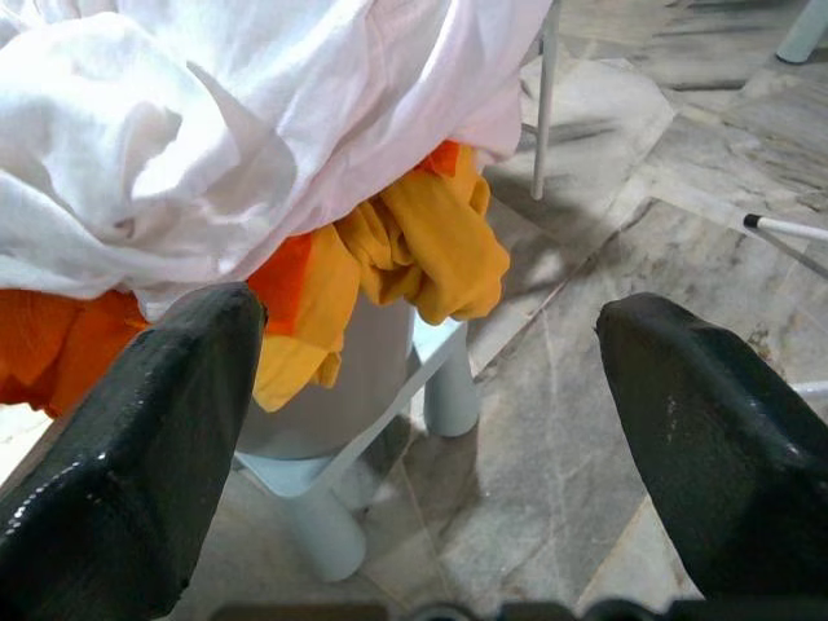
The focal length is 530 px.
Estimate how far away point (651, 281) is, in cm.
100.4
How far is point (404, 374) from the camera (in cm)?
55.3
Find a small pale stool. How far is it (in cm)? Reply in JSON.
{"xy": [326, 529], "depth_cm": 60.9}
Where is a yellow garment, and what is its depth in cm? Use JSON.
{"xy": [418, 242], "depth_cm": 25.9}
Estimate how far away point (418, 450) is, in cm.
81.3
